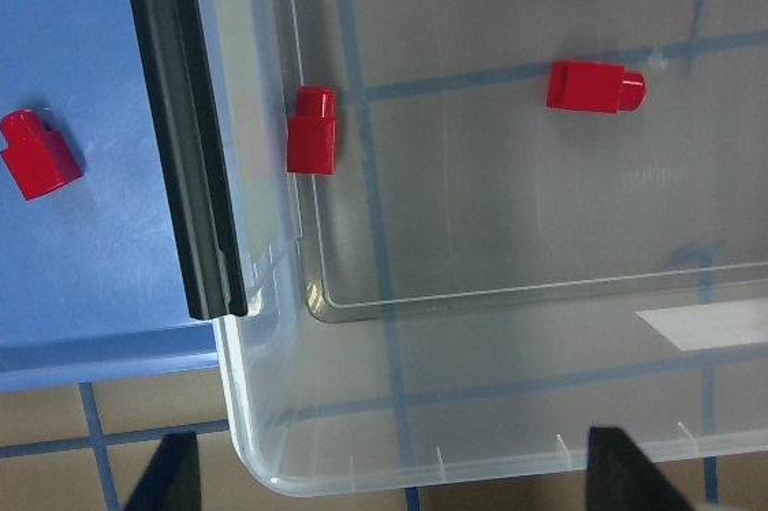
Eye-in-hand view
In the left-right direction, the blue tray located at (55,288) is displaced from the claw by 22cm to the left.
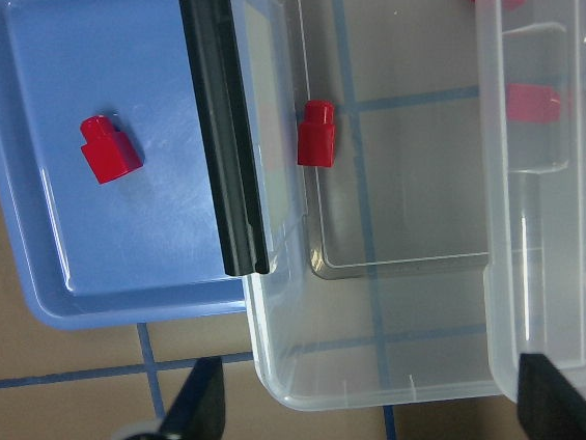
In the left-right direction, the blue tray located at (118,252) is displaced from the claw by 22cm to the left.
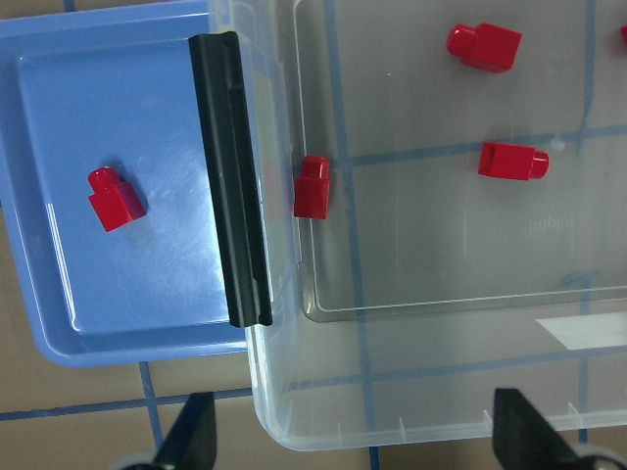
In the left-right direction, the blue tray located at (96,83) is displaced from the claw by 22cm to the left.
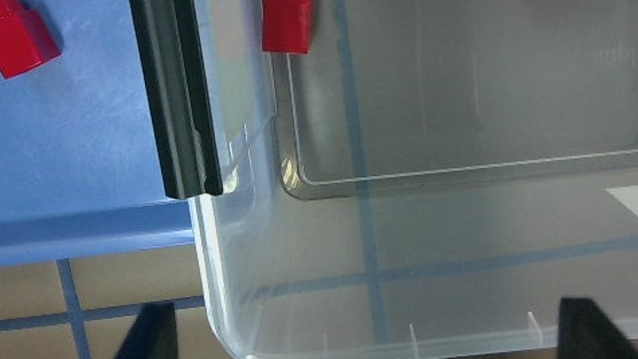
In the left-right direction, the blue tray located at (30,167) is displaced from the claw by 23cm to the left.
